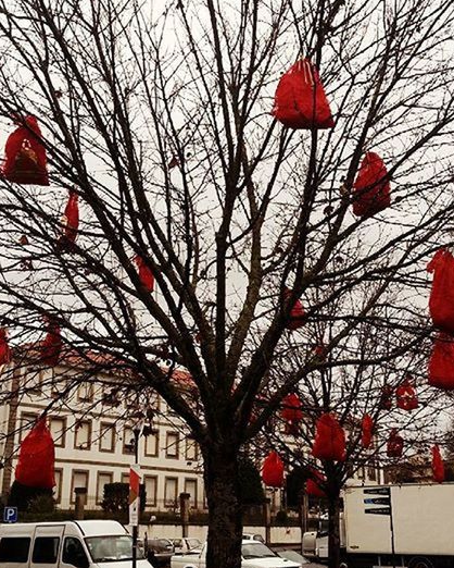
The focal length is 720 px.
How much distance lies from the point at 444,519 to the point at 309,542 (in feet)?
39.4

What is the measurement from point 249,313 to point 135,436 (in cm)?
889

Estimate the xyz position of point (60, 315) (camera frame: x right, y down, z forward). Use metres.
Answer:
(-1.58, 0.29, 6.76)

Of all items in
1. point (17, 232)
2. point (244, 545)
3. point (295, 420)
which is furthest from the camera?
point (244, 545)

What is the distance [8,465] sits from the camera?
8533mm

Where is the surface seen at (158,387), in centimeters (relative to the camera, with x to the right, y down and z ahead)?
(-63, 94, 652)

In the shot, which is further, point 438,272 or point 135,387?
point 135,387

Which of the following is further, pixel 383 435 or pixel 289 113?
pixel 383 435

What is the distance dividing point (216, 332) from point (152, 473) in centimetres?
4874

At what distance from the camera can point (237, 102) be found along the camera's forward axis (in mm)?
6979

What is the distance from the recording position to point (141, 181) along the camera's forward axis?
709 cm

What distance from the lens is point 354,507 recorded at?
2994cm

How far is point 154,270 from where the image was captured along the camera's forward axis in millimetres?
6395

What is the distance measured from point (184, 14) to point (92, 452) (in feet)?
150

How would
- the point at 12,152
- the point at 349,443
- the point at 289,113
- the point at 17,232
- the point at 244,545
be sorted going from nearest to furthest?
the point at 289,113 < the point at 12,152 < the point at 17,232 < the point at 349,443 < the point at 244,545

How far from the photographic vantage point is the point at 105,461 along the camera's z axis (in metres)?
50.2

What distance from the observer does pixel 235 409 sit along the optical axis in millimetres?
6497

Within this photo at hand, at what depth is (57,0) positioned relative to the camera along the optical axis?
6.55 m

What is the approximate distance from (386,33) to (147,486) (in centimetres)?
4894

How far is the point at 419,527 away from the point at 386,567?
274 centimetres

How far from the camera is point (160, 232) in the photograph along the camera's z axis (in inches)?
266

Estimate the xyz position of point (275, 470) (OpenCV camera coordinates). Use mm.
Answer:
(611, 2357, 9085)

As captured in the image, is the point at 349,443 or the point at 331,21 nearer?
the point at 331,21
